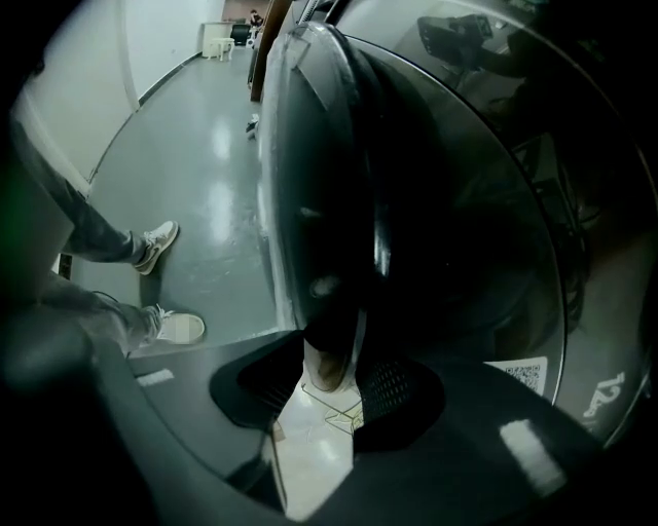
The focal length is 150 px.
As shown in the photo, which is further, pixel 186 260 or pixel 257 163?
pixel 257 163

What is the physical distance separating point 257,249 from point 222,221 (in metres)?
0.224

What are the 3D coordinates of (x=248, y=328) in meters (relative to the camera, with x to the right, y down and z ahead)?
(-0.333, 0.295, 0.565)

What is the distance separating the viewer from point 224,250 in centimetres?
61.6

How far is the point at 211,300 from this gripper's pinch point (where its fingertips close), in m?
0.656

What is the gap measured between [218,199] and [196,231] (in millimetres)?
196

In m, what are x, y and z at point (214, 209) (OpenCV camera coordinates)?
(-0.562, -0.235, 0.643)

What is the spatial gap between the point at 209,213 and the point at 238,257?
10.91 inches

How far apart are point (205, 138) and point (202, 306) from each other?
106.4cm

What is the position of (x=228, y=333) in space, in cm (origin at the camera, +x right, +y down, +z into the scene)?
(-40.6, 31.1, 52.8)

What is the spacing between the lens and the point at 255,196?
2.454 feet

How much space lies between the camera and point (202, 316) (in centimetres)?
50.2

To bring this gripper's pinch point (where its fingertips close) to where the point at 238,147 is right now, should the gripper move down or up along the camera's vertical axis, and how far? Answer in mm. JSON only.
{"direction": "up", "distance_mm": 760}

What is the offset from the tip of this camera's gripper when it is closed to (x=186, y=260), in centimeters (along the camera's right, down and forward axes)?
(-61.1, -3.7, 42.8)

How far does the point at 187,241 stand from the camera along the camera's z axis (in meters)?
0.554

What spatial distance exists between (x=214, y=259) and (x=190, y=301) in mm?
205

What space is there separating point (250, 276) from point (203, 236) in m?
0.294

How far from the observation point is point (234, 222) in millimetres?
668

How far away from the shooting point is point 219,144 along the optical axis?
0.747 m

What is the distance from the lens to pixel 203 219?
0.608 meters

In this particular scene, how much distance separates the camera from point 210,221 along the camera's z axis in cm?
62.1

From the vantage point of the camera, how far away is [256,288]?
627 mm
